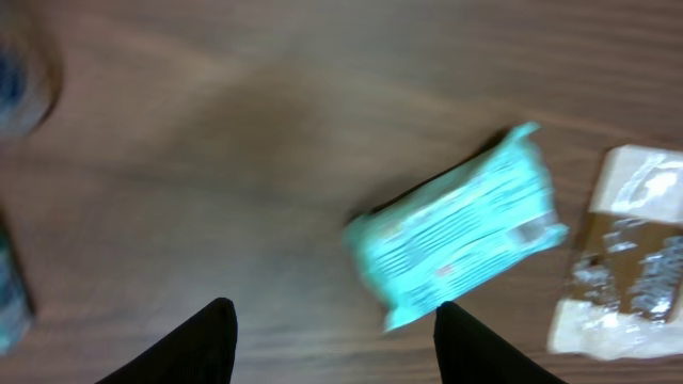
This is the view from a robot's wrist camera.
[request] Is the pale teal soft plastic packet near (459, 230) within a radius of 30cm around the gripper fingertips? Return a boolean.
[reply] True
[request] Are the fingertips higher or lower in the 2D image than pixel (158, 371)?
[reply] Higher
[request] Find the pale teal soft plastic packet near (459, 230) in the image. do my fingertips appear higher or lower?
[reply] Lower
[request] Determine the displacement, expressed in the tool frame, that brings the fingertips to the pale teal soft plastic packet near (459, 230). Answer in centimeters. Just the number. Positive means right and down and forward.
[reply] 6.8, 3.1, 9.7
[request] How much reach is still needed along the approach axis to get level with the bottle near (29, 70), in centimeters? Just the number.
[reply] 11.5
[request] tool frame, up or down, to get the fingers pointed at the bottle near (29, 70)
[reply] up
